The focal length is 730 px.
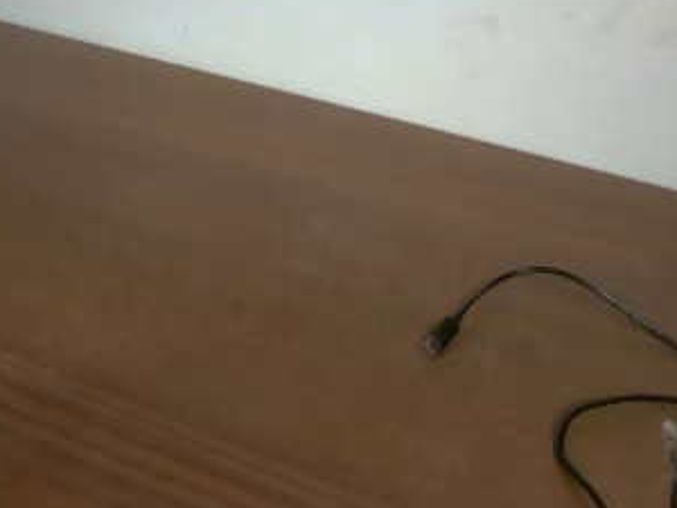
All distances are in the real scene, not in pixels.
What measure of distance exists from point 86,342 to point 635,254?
356mm

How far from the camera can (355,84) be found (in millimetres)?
634

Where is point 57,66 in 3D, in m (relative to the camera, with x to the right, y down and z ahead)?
(-0.246, -0.164, 0.626)

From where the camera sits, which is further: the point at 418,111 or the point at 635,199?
the point at 418,111

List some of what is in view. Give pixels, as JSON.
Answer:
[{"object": "cables", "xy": [648, 328]}]

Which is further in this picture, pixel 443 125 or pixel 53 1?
pixel 53 1

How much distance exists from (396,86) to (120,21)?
269 millimetres

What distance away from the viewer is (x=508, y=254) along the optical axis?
47.6 centimetres

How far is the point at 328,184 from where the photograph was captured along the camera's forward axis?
0.518 meters

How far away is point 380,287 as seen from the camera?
425 mm

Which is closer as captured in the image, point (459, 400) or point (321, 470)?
point (321, 470)

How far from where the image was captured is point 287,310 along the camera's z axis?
39.5 cm

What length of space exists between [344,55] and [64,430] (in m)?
0.416

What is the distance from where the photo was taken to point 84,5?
672 millimetres

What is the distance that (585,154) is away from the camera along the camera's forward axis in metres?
0.605

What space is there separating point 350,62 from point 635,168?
0.253m

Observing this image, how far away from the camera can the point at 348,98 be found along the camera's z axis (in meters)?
0.642

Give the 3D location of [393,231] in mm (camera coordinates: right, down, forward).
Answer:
(36, -15, 477)
